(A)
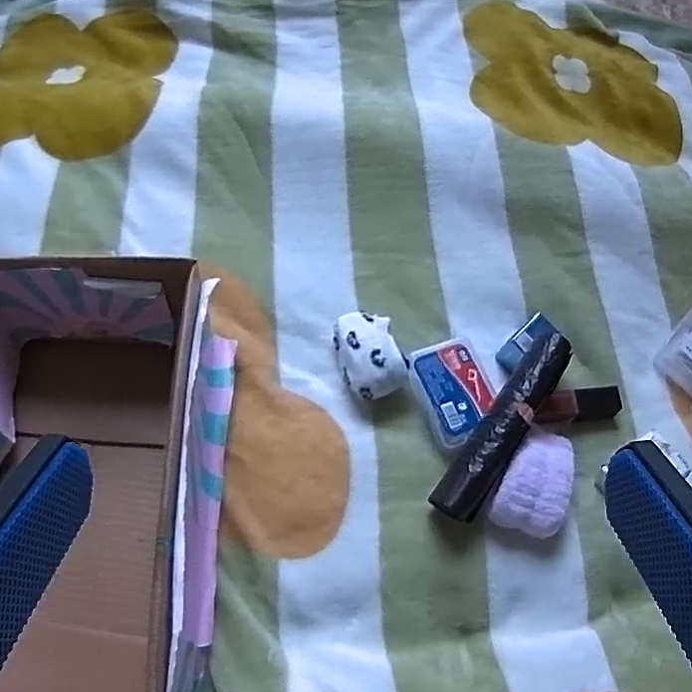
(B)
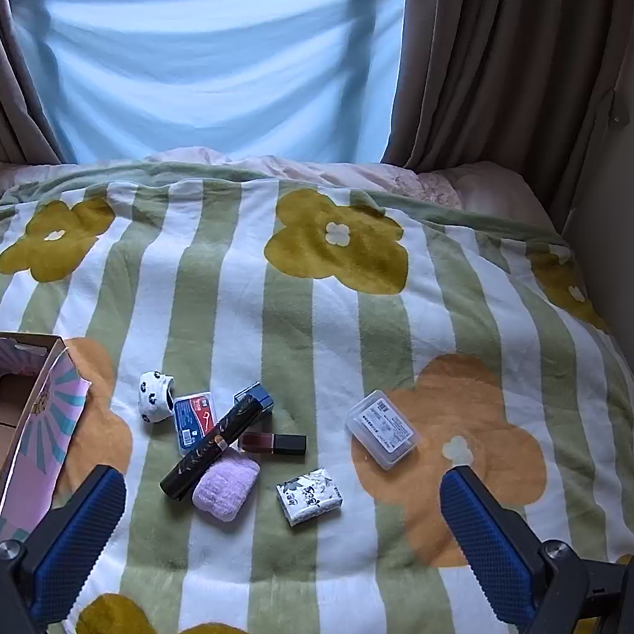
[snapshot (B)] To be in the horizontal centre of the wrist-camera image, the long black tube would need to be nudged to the right.
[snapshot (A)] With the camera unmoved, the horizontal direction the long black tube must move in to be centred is left.
